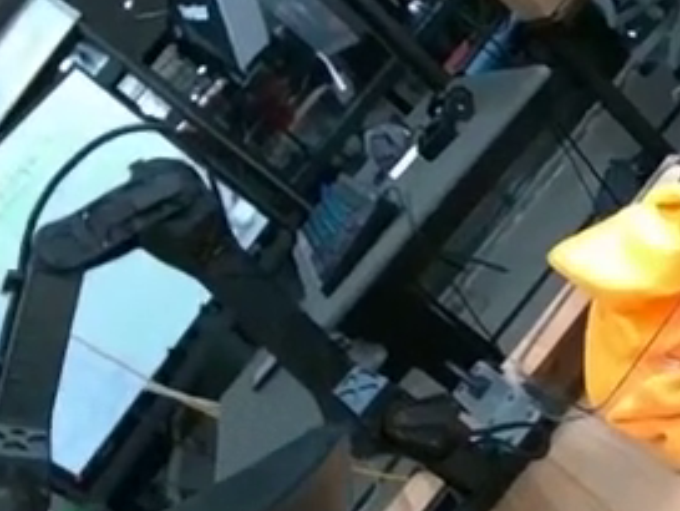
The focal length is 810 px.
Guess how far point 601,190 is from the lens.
318.0 cm
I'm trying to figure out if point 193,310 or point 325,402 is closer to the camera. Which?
Point 325,402
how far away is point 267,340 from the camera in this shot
70.2 cm
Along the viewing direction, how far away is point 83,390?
309.2 cm
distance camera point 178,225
67.6 cm
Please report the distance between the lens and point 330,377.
71.1 cm
